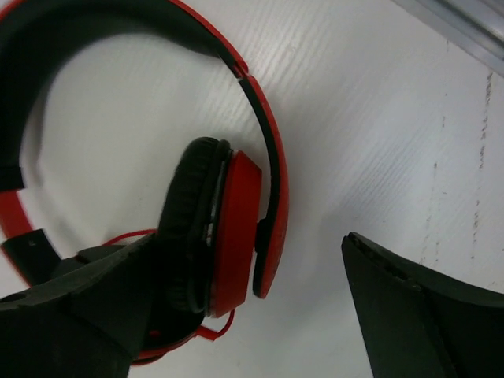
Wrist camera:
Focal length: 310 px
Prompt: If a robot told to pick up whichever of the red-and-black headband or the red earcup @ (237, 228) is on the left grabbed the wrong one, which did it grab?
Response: the red earcup

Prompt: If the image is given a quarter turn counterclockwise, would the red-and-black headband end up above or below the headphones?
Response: below

